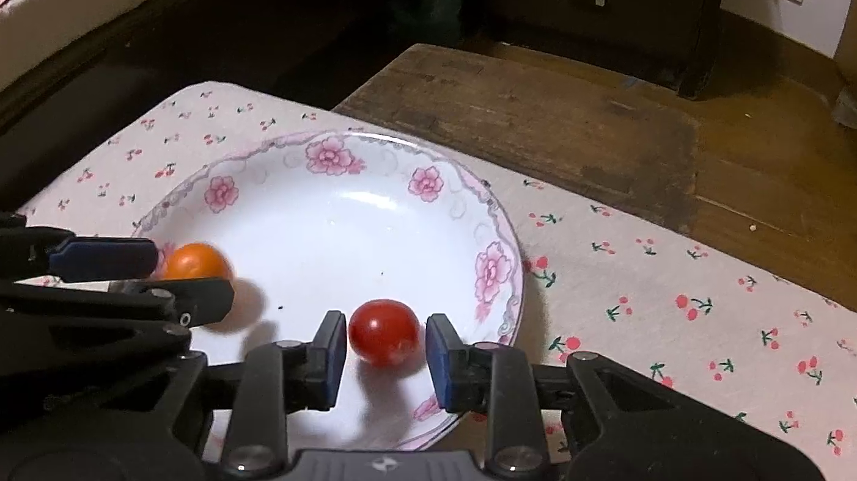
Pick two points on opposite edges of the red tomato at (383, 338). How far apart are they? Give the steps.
Actual size ≈ 2.6 cm
Endpoints: (383, 299), (383, 366)
Size in pixels = 366 − 299 = 67 px
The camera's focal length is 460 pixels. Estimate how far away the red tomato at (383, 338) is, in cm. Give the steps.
Depth = focal length × actual size ÷ size in pixels = 460 × 2.6 ÷ 67 = 17.9 cm
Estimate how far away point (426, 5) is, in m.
0.837
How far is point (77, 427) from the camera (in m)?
0.053
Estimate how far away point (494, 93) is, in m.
0.350
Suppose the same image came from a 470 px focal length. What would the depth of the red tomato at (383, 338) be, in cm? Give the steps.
Depth = focal length × actual size ÷ size in pixels = 470 × 2.6 ÷ 67 = 18.2 cm
